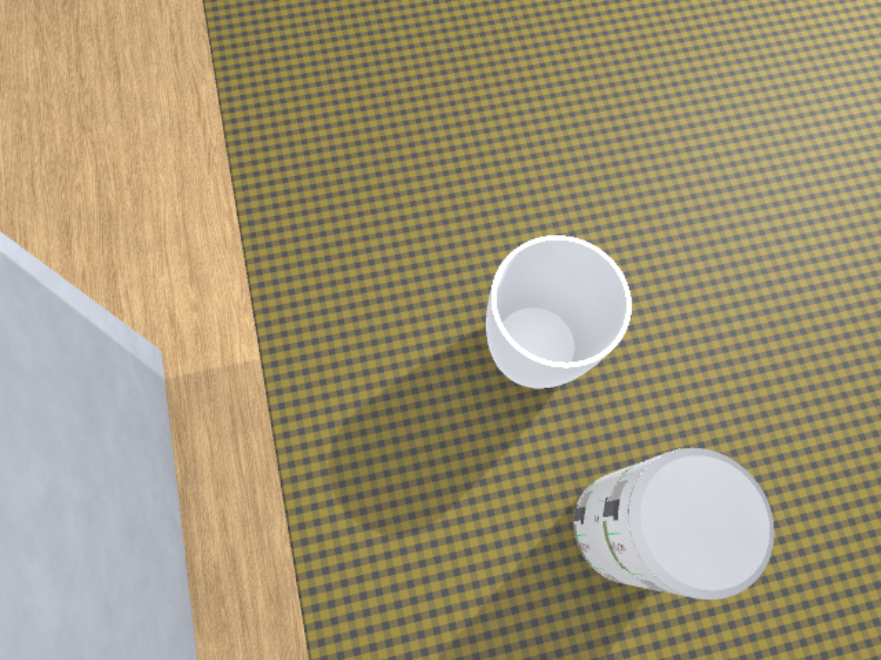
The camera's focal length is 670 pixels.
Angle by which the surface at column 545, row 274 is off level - 85°
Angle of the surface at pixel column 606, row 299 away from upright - 2°
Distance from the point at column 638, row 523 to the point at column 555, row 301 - 0.177 m
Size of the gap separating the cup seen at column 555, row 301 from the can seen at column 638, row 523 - 0.056 m
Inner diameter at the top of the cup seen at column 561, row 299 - 0.071 m
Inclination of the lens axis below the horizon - 72°
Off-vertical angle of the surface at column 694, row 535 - 90°
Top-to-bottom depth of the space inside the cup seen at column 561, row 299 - 0.087 m
